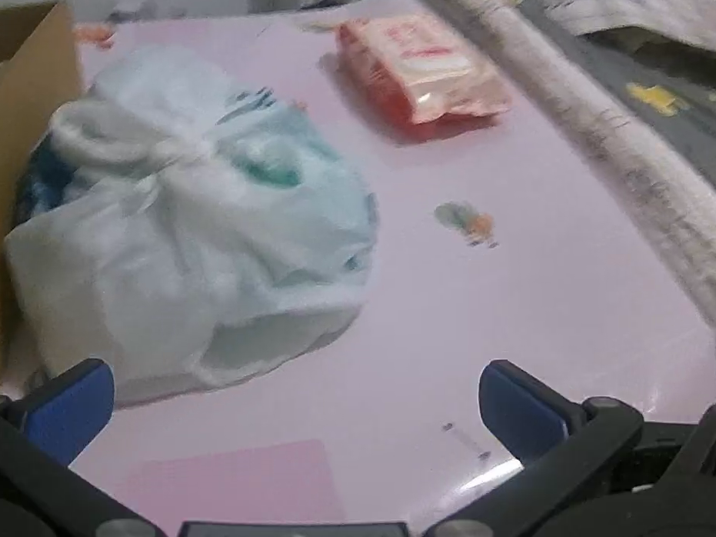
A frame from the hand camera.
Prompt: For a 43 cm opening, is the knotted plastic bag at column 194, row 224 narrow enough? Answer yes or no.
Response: yes

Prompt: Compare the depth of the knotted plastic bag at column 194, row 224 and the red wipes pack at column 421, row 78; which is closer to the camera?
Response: the knotted plastic bag

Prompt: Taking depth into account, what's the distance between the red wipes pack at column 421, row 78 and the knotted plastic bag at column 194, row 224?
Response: 29.9 cm

